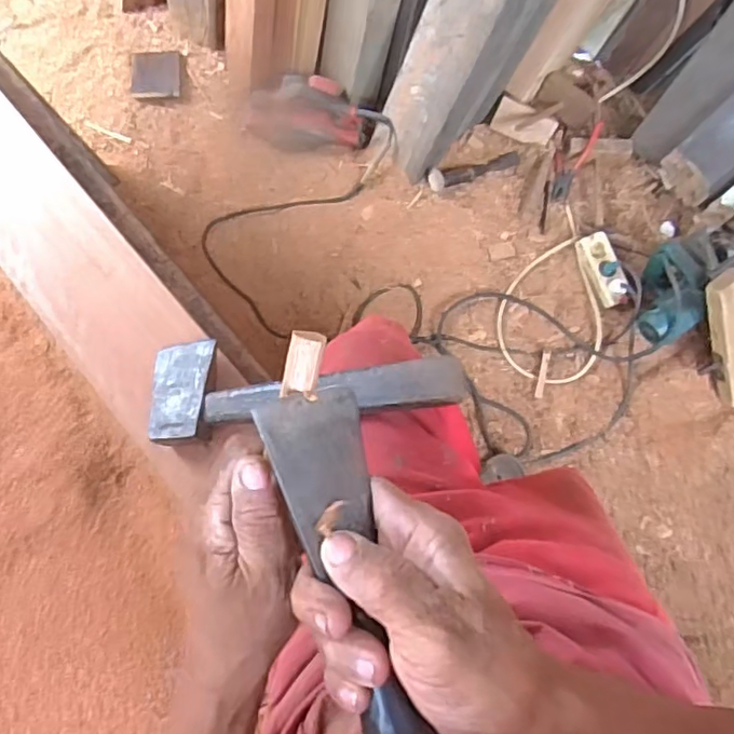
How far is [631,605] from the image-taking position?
56.7cm

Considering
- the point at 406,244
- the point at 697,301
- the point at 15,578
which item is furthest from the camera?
the point at 406,244

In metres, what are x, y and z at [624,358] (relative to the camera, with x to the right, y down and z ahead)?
(0.526, -0.017, 1.319)

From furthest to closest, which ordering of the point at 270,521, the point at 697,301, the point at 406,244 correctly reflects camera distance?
1. the point at 406,244
2. the point at 697,301
3. the point at 270,521

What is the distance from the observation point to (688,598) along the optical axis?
50.50 inches

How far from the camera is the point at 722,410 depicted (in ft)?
4.420

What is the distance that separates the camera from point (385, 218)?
1.422m

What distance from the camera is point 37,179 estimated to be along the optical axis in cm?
74.3

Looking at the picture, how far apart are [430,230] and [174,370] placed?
2.878ft

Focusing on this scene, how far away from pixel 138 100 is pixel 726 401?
1.473 meters

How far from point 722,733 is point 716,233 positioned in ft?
3.668

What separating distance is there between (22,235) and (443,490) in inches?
22.64

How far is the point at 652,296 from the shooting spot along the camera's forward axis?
4.383ft

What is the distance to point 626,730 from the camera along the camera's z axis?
0.288 meters

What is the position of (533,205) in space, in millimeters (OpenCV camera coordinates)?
(365, -355, 1398)

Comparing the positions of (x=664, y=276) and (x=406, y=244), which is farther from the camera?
(x=406, y=244)

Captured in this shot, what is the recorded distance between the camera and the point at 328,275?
1.365m

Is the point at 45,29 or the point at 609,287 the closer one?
the point at 609,287

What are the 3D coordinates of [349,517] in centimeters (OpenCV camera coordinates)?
(-0.9, 7.2, 30.1)

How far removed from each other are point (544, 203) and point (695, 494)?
68.9 cm

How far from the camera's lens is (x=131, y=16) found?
149.1 centimetres

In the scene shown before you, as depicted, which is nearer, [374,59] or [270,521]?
[270,521]

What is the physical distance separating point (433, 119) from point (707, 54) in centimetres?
54.6
